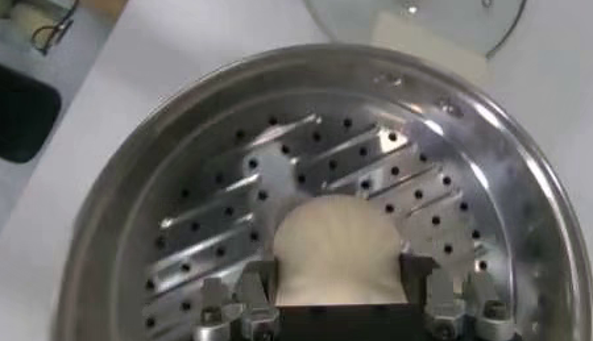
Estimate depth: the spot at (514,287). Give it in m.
0.296

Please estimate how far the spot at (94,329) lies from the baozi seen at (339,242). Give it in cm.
15.7

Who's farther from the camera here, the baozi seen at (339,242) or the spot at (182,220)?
spot at (182,220)

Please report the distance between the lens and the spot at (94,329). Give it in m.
0.263

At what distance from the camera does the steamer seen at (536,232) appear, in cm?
26.8

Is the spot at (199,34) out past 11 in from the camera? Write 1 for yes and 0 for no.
1

